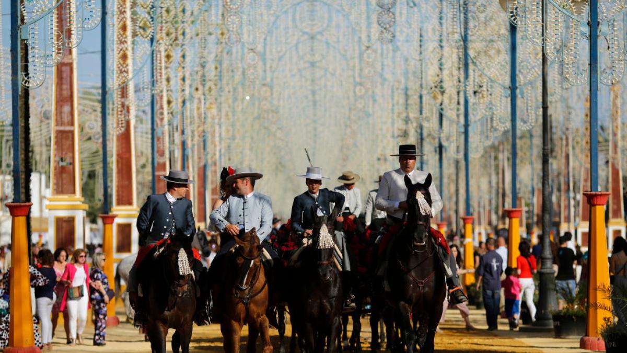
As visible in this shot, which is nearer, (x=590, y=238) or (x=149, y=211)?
(x=149, y=211)

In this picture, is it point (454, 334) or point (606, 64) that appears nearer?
point (454, 334)

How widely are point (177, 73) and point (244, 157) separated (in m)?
23.7

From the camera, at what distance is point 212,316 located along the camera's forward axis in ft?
48.5

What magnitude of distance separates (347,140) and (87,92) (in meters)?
18.4

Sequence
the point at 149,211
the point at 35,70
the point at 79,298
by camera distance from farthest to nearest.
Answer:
the point at 79,298
the point at 35,70
the point at 149,211

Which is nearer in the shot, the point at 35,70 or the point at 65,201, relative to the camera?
the point at 35,70

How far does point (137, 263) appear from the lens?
14.5m

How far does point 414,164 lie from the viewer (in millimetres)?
15766

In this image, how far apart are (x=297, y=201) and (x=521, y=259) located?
11072 mm

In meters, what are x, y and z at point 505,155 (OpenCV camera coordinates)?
(10.90, -1.19, 69.25)

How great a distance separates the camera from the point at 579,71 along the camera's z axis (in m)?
23.5

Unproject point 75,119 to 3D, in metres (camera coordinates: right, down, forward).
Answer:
(-5.96, -1.43, 30.53)

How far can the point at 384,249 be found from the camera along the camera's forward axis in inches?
601

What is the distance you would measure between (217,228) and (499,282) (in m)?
12.0

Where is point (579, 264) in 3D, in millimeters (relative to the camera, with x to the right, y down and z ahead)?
(7481, 2486, 34344)

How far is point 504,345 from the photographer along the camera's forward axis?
20.5 m

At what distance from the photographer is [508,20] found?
29188 mm

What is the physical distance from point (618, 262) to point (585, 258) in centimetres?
1763

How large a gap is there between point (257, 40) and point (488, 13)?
9.56 m

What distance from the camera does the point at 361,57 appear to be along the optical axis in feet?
167

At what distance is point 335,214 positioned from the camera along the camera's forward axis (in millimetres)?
14227

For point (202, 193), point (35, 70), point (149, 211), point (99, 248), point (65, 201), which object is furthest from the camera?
point (202, 193)
